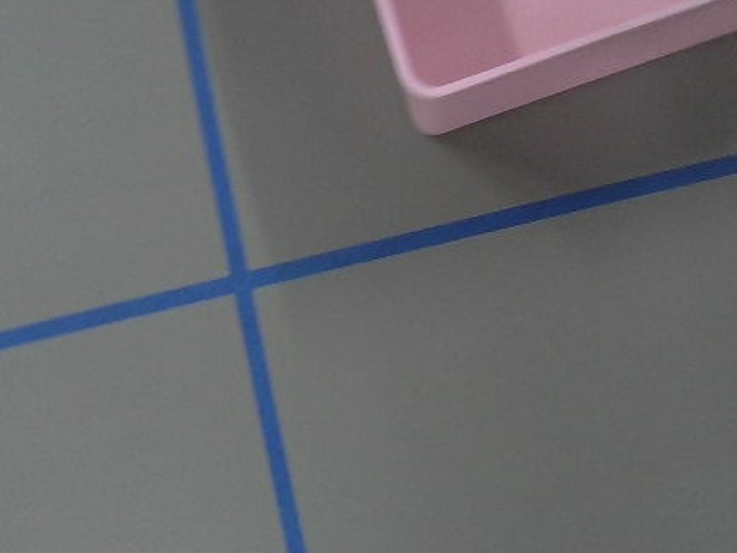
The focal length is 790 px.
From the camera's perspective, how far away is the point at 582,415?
41.6 centimetres

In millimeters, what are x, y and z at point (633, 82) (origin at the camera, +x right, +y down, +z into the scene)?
(140, -102, 427)

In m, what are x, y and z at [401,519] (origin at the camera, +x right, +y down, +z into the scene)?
(0.018, 0.130, 0.416)

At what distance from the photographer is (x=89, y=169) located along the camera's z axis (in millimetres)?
439

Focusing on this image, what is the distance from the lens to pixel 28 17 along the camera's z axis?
0.45m

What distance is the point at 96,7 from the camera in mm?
446

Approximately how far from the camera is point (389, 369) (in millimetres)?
422

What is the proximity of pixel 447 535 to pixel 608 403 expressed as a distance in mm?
110

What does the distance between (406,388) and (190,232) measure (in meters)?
0.14

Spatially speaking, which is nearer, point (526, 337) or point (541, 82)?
point (541, 82)

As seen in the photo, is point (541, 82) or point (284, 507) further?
point (284, 507)

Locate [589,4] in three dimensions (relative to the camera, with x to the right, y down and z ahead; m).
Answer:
(0.118, -0.144, 0.432)

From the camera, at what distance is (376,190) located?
1.411 feet

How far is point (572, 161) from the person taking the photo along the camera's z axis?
0.43 meters

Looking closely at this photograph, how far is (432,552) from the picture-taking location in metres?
0.41

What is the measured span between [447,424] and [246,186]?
168 millimetres

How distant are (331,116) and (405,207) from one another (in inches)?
2.48

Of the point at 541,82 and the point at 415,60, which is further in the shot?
the point at 415,60

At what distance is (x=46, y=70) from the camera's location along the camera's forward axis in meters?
0.45

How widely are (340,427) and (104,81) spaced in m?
0.23

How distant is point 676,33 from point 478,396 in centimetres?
20.0
